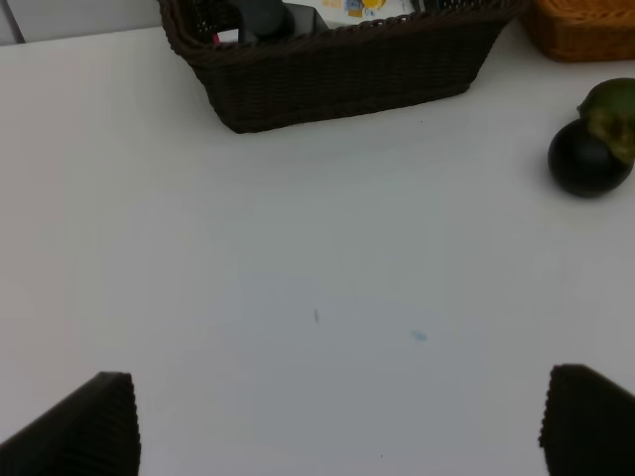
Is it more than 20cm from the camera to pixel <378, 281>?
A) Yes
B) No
A)
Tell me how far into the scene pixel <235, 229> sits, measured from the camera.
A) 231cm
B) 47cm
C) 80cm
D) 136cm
B)
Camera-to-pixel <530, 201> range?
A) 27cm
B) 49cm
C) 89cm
B)
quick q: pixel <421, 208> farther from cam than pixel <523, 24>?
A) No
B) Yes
A)
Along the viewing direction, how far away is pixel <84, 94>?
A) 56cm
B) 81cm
A)
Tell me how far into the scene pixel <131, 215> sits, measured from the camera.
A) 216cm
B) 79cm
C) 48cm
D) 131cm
C)
